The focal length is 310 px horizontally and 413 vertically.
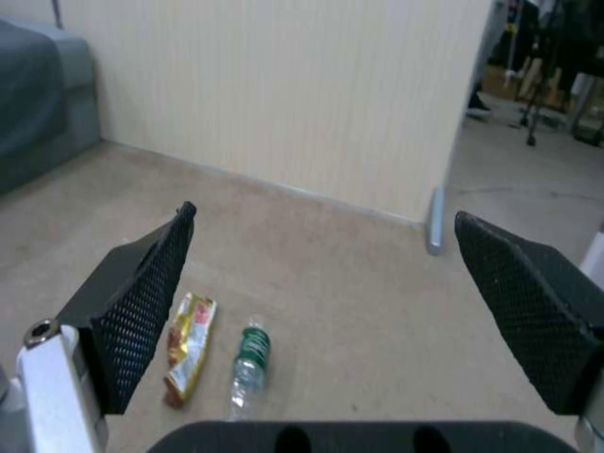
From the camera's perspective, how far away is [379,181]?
3.449ft

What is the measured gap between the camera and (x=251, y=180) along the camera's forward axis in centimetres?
113.2

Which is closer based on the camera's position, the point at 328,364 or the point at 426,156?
the point at 328,364

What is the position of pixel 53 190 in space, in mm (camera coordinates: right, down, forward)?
(-748, -87, 915)

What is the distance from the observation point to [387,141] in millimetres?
1001

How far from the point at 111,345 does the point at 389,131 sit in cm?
100.3

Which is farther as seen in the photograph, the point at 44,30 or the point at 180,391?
the point at 44,30

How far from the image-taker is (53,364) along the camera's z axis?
2.49 inches

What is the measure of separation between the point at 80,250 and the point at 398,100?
0.925 meters

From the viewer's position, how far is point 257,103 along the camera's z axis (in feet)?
3.393

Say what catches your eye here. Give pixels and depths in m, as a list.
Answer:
- bottle (250, 362): 0.521 m
- wrapper (189, 346): 0.579 m

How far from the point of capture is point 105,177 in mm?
1011

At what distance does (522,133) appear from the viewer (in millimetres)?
2295

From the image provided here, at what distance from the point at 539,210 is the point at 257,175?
1.190 metres

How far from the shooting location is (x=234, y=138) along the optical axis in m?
1.091

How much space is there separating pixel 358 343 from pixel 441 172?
1.879 ft

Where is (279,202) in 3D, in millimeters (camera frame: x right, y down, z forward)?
(-84, -67, 1046)

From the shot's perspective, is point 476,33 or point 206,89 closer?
point 476,33
